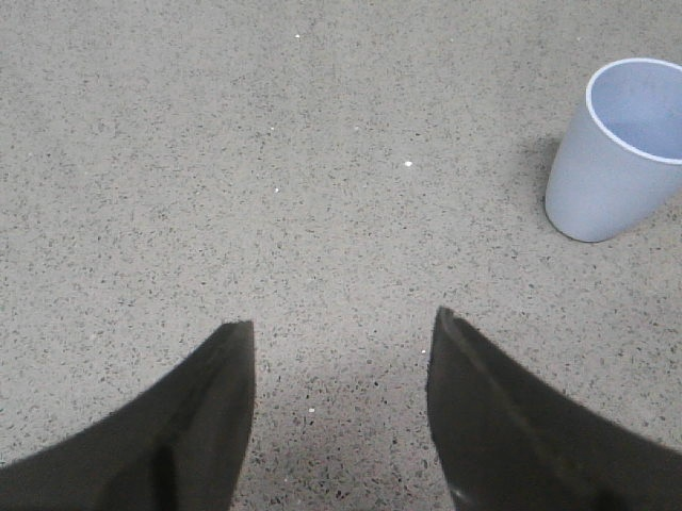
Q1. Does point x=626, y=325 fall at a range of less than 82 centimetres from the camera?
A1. Yes

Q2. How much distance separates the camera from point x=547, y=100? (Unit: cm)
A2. 43 centimetres

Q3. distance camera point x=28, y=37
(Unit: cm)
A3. 47 centimetres

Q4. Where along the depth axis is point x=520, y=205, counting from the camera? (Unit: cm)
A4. 38 centimetres

